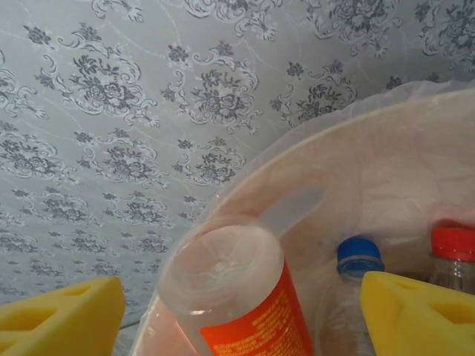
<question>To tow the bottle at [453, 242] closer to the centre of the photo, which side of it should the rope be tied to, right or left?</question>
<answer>Left</answer>
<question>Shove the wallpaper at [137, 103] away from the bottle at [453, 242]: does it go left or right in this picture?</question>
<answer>Left</answer>
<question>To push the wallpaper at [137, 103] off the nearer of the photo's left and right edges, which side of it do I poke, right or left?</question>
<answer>Right</answer>
